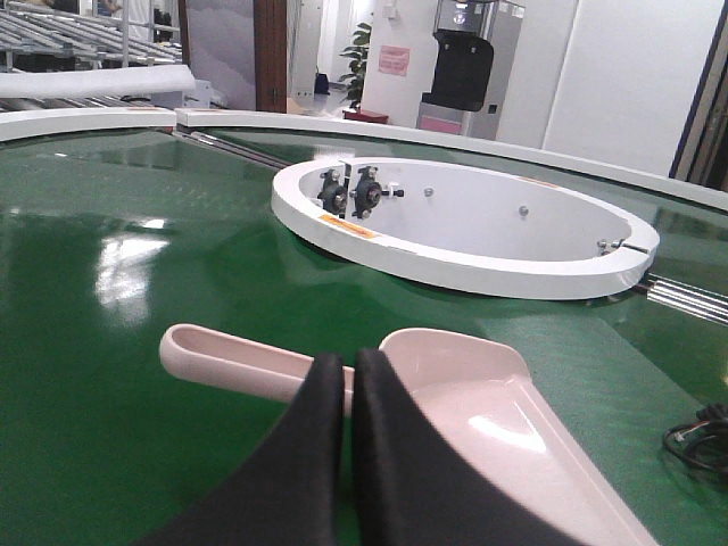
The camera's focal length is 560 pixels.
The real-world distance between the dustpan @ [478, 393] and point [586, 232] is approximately 66.9 cm.
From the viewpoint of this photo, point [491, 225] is 116.9 cm away.
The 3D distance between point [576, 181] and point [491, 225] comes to 43.4 cm.
